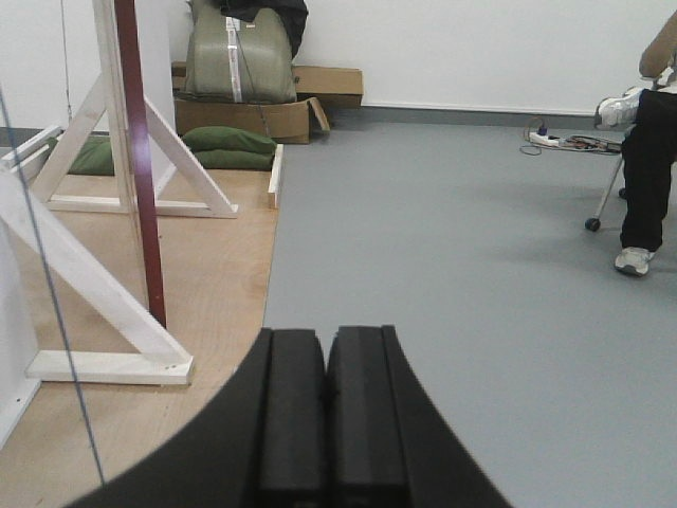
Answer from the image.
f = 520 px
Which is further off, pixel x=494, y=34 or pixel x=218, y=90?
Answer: pixel x=494, y=34
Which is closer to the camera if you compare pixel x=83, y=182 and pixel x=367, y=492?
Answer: pixel x=367, y=492
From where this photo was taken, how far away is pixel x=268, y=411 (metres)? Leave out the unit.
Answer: 0.10
